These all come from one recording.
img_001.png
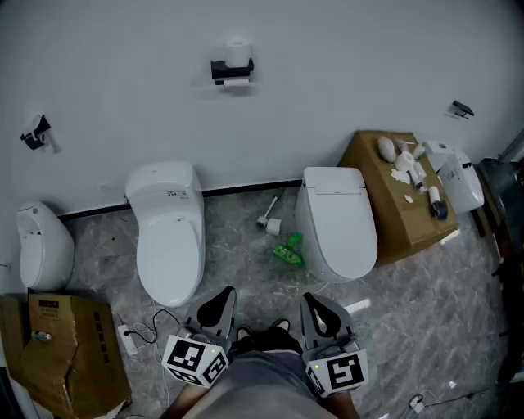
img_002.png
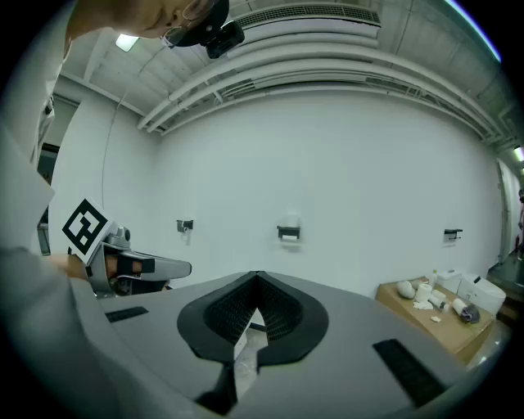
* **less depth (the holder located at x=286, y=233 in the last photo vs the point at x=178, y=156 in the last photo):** The holder located at x=286, y=233 in the last photo.
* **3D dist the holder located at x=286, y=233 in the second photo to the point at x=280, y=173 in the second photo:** 496 millimetres.
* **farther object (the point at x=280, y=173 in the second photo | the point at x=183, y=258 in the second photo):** The point at x=183, y=258 in the second photo.
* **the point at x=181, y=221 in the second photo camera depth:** 1193 millimetres.
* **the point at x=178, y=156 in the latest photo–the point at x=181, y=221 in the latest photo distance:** 965 millimetres.
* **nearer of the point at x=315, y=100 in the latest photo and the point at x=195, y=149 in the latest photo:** The point at x=315, y=100 in the latest photo.
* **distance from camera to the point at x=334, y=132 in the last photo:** 895 millimetres.
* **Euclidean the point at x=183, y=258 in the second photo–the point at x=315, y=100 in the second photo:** 2290 millimetres.
